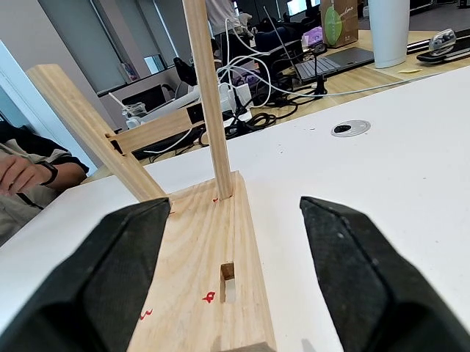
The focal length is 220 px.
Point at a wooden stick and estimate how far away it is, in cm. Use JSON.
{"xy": [51, 81], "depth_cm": 23.2}
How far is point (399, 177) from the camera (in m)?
0.245
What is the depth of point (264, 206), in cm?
28.4
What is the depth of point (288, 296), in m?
0.182
